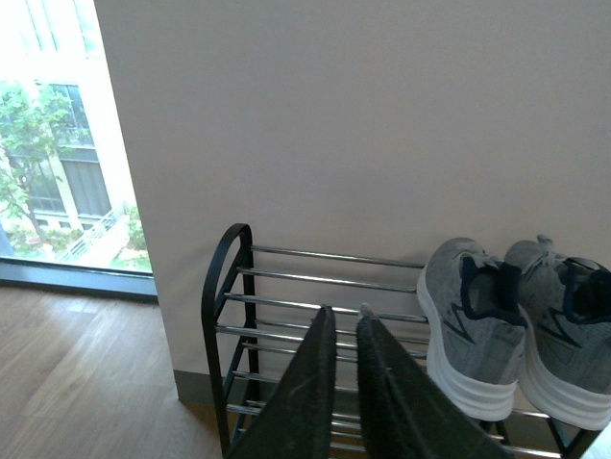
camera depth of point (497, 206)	54 cm.
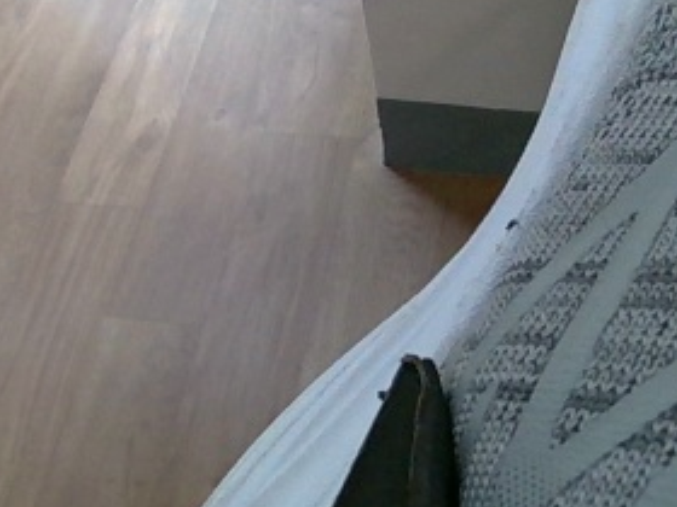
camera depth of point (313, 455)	12 cm.
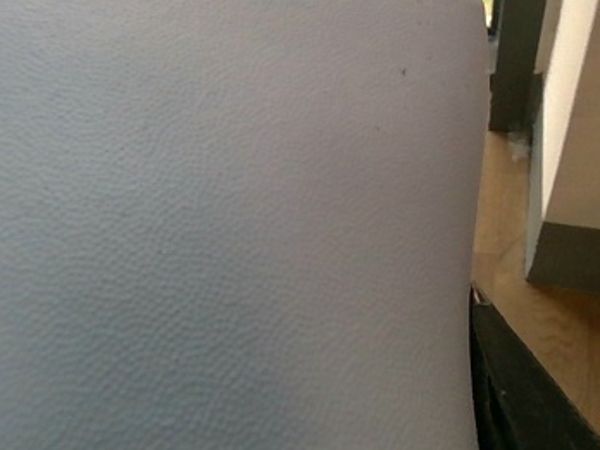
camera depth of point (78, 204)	6 cm.
